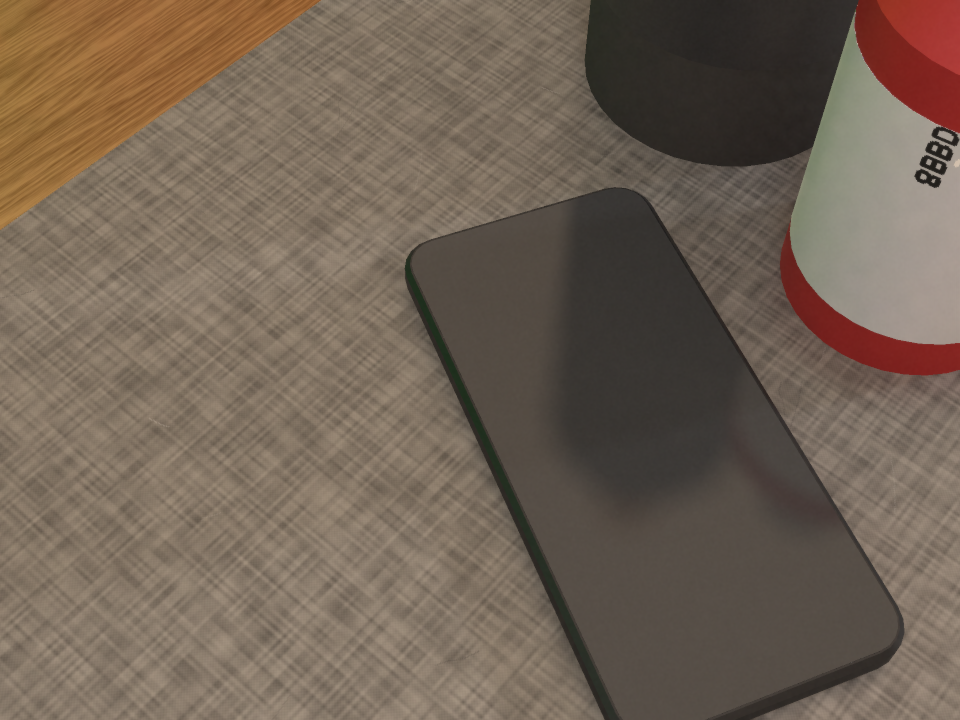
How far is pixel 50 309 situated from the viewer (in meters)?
0.384

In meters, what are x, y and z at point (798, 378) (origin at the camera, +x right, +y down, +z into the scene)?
(0.088, 0.005, 0.374)

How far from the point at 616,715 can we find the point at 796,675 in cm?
4.4

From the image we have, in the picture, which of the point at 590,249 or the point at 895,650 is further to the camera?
the point at 590,249

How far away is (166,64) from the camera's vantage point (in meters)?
1.588

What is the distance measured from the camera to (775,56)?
38.2 cm

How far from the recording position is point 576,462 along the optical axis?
13.70 inches

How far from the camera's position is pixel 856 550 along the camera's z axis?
33.5 cm

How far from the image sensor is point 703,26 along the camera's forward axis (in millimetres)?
377

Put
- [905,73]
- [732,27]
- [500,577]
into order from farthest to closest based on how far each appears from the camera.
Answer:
[732,27] > [500,577] > [905,73]

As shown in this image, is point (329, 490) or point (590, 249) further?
point (590, 249)

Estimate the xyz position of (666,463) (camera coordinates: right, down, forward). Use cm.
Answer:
(4.8, 2.7, 34.8)

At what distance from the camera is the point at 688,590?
1.076ft

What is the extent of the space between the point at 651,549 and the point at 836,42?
15.9 centimetres

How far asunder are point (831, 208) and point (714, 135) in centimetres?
6.9

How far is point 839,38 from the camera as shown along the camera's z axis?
385 mm

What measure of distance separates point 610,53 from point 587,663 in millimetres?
191

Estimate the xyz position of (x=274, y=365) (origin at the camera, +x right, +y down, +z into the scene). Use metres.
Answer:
(-0.057, 0.002, 0.374)

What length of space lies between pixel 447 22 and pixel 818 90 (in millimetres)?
129

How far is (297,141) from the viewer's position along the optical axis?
423 mm

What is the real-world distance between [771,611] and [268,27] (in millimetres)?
1419

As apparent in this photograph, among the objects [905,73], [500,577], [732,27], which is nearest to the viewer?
[905,73]
